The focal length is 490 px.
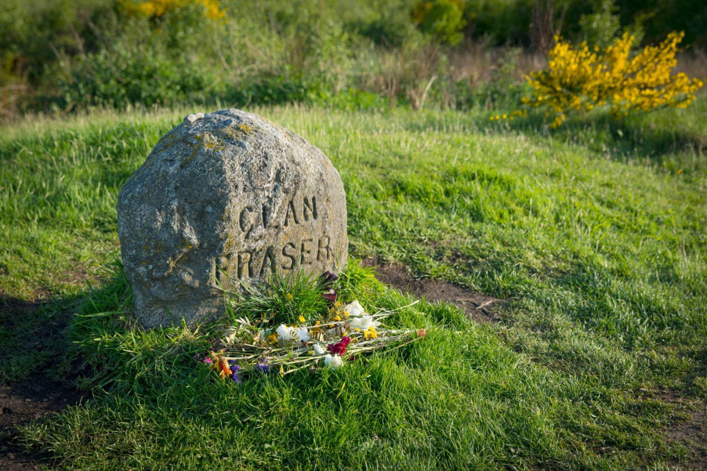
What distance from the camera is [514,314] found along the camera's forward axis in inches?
161

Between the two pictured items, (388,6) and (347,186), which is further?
(388,6)

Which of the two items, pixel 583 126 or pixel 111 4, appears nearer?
pixel 583 126

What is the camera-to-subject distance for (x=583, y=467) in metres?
2.68

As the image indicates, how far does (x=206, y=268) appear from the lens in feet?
10.6

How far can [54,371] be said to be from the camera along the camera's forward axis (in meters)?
3.37

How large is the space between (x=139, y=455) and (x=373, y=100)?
7.77 meters

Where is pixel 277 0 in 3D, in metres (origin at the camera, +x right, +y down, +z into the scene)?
(-2.72, -8.36, 17.44)

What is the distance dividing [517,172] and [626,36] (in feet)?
15.2

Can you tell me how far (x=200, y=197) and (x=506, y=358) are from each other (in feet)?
7.76

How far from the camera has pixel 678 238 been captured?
5270 millimetres

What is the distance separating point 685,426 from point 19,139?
7832 mm

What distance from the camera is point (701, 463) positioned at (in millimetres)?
2750

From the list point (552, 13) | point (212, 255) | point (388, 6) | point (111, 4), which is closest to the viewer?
point (212, 255)

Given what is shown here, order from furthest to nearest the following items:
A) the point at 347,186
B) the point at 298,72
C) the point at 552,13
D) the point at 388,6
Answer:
the point at 388,6 → the point at 552,13 → the point at 298,72 → the point at 347,186

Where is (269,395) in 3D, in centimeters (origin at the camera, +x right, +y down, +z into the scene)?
(-50, 97, 296)

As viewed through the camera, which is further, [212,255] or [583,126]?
[583,126]

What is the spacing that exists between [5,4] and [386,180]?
19.8 metres

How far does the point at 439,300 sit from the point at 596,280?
5.02 feet

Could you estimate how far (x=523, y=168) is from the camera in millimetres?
6410

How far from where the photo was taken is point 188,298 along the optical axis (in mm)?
3309

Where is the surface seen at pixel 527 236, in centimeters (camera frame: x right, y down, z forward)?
(179, 1, 504)

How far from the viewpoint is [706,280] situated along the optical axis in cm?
461
